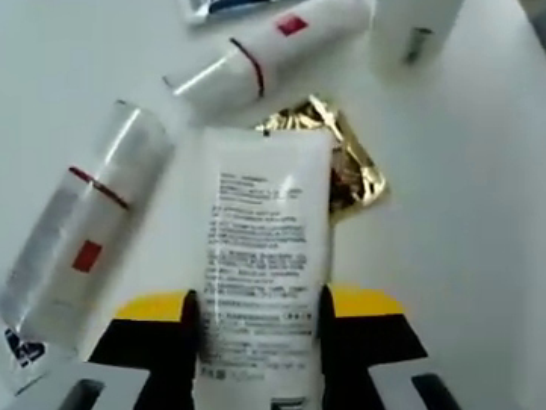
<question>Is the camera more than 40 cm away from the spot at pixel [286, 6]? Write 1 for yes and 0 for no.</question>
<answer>0</answer>
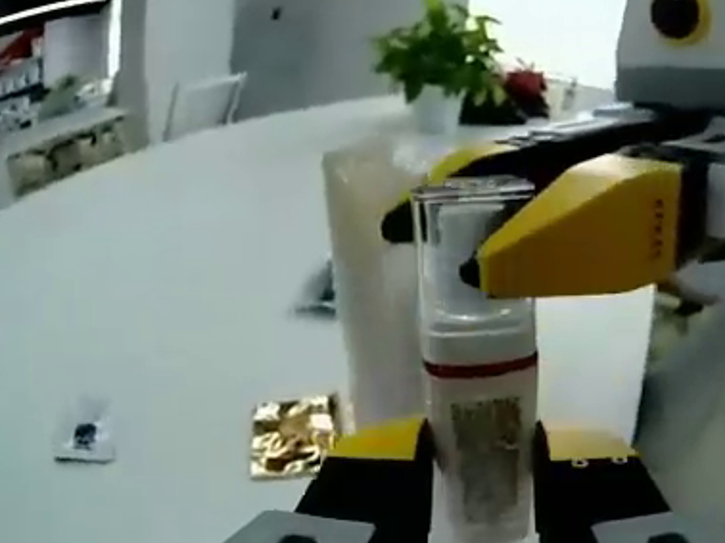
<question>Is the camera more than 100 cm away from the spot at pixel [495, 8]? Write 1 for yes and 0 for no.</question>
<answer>1</answer>
